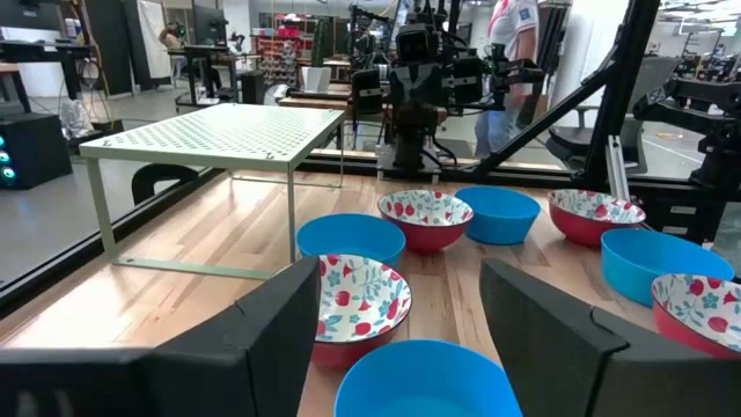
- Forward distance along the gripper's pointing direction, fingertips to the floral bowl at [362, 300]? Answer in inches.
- 7.9 in
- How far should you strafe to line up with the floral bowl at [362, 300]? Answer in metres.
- left 0.021 m
